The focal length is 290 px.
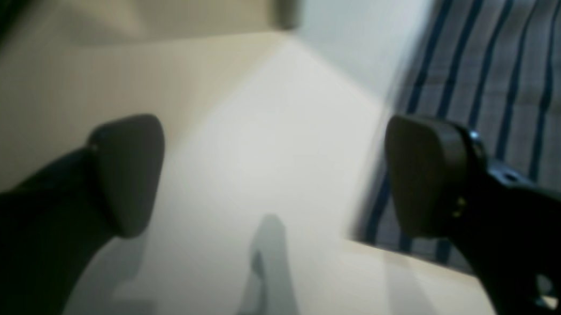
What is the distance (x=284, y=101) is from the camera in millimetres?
263

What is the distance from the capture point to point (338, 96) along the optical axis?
0.259m

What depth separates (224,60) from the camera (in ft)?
0.919

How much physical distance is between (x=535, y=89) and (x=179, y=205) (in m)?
0.314

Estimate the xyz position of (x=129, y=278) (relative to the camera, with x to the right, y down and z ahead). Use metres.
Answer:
(-0.116, 0.093, 0.225)

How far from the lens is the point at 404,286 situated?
206 millimetres

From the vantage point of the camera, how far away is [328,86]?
0.263m

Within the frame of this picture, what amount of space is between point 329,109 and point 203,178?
0.124m

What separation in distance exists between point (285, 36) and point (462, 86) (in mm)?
167

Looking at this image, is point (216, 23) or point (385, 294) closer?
point (385, 294)

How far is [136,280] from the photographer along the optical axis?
0.225 metres

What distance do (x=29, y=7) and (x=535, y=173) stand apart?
51.4 centimetres

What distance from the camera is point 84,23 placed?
0.978 feet

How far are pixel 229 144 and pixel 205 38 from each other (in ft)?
0.390

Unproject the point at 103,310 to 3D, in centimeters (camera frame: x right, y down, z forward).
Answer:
(-13.3, 11.5, 22.0)

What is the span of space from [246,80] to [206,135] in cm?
6.5

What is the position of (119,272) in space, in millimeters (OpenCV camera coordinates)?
(-125, 89, 228)

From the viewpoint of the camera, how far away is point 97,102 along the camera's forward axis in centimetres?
27.1

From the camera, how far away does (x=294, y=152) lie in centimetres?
24.8
